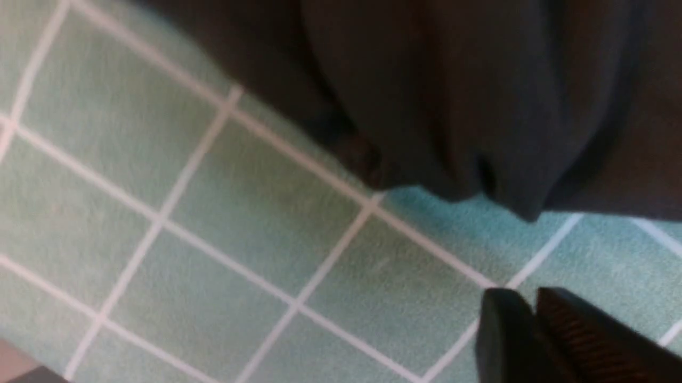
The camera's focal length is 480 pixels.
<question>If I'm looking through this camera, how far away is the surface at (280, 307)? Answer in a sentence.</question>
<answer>Measured from the camera, the surface at (280, 307) is 17 centimeters away.</answer>
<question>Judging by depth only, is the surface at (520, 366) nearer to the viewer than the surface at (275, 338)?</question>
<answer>Yes.</answer>
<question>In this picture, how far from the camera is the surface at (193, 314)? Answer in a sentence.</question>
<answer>From the lens, the surface at (193, 314) is about 17 centimeters away.</answer>
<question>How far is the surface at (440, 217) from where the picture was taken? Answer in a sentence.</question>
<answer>The camera sees the surface at (440, 217) at a depth of 16 centimeters.</answer>
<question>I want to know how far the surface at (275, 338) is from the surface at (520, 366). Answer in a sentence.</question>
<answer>Measured in 3D, the distance from the surface at (275, 338) to the surface at (520, 366) is 11 centimeters.</answer>
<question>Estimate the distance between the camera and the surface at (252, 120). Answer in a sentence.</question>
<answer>The range from the camera to the surface at (252, 120) is 15 centimeters.</answer>
